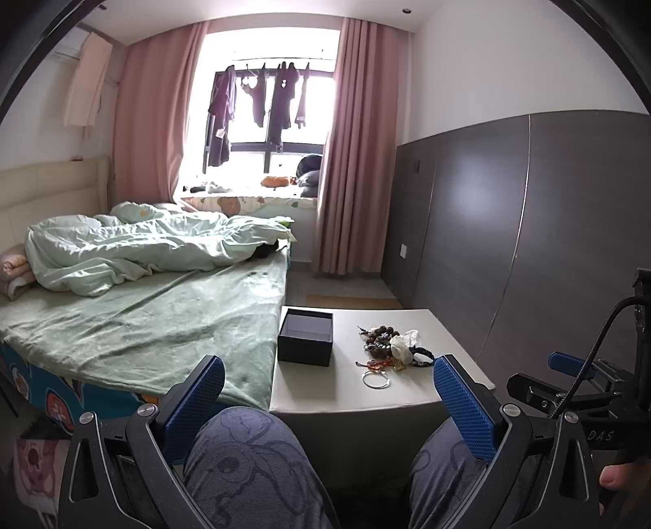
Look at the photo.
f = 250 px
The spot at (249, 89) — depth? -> 72.6 inches
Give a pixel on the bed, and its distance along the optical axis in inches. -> (142, 321), 19.7 inches
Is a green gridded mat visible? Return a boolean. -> false
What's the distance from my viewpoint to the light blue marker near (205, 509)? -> no light blue marker in this image
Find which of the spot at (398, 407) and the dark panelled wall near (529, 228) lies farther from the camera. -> the dark panelled wall near (529, 228)
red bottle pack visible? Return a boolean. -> false
